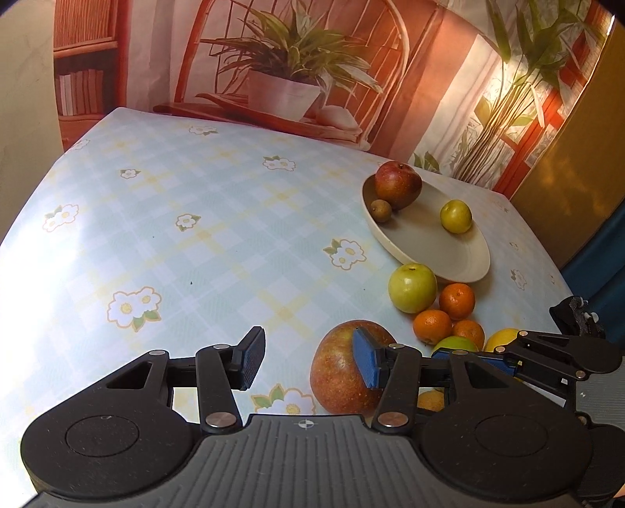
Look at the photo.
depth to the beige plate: 13.8 inches
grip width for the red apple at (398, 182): 2.3 inches
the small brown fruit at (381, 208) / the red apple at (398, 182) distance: 1.5 inches
